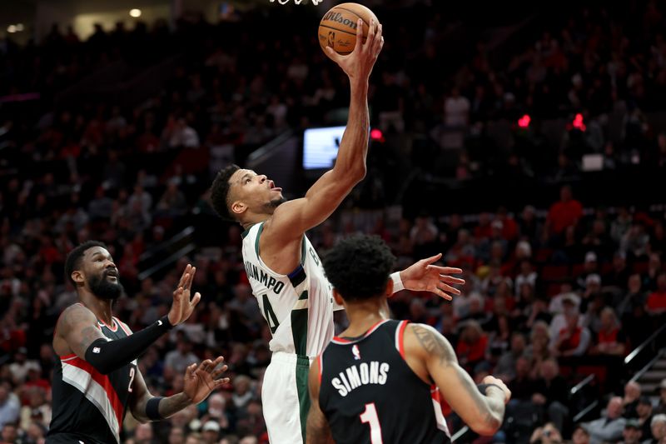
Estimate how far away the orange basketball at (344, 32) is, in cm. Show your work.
Edges: (361, 4), (334, 51)
Real size ≈ 28.9 cm
Size in pixels = √((361 − 334)² + (51 − 4)²) = 54 px
Focal length ≈ 960 px
Distance from the camera = focal length × real size ÷ size in pixels = 960 × 28.9 ÷ 54 = 513.8 cm
